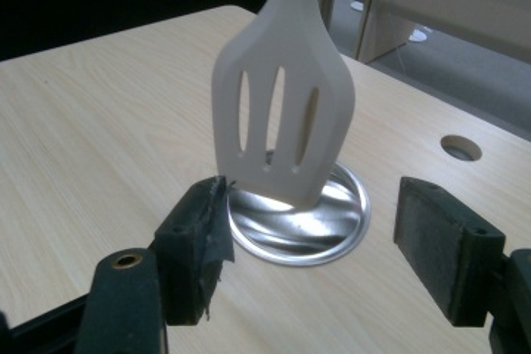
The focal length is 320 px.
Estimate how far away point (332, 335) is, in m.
0.24
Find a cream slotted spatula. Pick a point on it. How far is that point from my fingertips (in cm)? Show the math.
Where the fingertips would meet: at (308, 195), depth ≈ 11.2 cm
Cream slotted spatula: at (283, 42), depth ≈ 16.2 cm
Forward = object depth − fingertip depth = 16.2 − 11.2 = 5.0 cm
Right of the fingertips ≈ -0.8 cm
Down from the fingertips ≈ -7.5 cm
Total distance = √(forward² + right² + down²) = √(5.0² + (-0.8)² + (-7.5)²) = 9.0 cm
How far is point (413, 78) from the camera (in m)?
1.94
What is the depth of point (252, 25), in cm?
16.4
